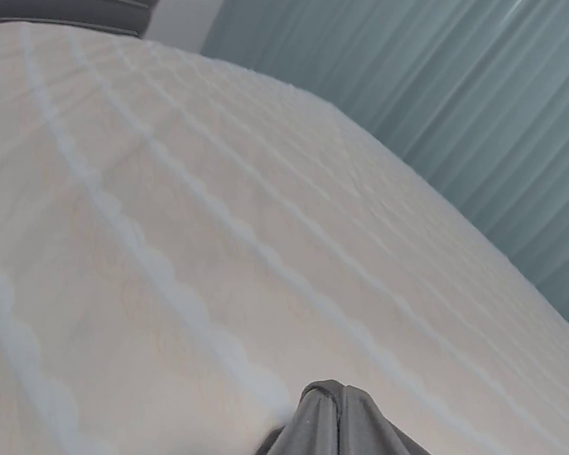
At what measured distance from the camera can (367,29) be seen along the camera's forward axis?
47.74 inches

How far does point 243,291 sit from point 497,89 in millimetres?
1414

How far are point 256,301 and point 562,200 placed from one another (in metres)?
1.46

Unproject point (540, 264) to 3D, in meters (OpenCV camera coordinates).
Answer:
(1.227, 0.158, 0.957)

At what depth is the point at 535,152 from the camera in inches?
35.30

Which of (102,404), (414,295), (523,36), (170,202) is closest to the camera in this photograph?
(102,404)

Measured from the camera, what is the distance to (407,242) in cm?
35.8

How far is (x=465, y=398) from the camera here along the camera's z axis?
6.64 inches

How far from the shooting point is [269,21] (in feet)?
4.97

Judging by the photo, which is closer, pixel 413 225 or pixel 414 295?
pixel 414 295

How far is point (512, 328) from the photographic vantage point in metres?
0.34

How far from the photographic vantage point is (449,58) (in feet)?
3.38

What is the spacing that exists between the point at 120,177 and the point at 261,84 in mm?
587

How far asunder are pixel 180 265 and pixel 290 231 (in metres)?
0.11

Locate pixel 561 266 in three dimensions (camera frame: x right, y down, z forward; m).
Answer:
(1.323, 0.164, 0.892)

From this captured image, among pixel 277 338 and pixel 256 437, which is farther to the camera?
pixel 277 338

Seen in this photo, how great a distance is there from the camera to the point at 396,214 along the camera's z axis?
0.43 metres

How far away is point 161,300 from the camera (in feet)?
0.44

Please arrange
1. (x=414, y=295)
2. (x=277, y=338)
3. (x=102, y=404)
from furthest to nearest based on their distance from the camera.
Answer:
(x=414, y=295)
(x=277, y=338)
(x=102, y=404)

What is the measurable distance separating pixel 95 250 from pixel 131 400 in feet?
0.26

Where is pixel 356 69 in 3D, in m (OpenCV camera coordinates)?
(0.348, -0.837, 1.300)

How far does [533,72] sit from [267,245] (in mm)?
1452

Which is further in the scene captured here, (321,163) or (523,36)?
(523,36)
